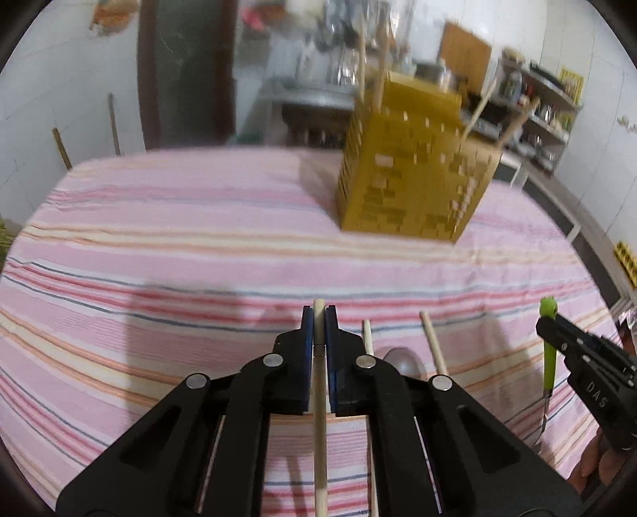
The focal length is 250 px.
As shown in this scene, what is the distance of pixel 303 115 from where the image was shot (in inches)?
35.08

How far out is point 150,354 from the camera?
0.430 feet

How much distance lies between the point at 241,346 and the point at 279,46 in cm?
145.3

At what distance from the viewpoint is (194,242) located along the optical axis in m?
0.206

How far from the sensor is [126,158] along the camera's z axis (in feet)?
0.972

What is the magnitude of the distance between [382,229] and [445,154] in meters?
0.102

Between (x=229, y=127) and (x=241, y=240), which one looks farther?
(x=229, y=127)

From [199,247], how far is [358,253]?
14.7 cm

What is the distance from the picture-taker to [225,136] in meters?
1.333

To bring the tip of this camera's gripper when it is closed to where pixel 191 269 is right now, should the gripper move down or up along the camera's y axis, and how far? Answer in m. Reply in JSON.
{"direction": "up", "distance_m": 0.021}

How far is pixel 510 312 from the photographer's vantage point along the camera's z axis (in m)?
0.200

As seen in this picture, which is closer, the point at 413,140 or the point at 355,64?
the point at 413,140

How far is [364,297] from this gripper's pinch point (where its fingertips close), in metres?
0.074

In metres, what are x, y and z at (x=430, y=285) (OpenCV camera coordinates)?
(0.104, 0.030, 0.212)

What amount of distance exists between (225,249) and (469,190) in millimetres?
249

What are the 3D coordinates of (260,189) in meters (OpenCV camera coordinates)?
(-0.067, -0.074, 0.276)

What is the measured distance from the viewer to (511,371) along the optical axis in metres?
0.153

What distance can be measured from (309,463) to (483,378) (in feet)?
0.492

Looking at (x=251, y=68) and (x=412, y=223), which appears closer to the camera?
(x=412, y=223)

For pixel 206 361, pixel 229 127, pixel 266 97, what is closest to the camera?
pixel 206 361

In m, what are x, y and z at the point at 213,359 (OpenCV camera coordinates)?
(-0.070, 0.071, 0.142)

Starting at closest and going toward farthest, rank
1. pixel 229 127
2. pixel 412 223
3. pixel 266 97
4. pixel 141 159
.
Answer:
pixel 412 223 < pixel 141 159 < pixel 266 97 < pixel 229 127

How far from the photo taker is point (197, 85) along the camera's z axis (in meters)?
1.063

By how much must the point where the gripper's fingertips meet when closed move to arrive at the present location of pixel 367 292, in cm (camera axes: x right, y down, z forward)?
(4.1, -0.3, 6.8)

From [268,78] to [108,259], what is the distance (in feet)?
4.477

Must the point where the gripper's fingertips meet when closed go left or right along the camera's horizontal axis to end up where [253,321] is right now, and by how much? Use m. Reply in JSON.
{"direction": "left", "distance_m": 0.047}

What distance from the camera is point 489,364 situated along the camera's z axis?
0.158 metres
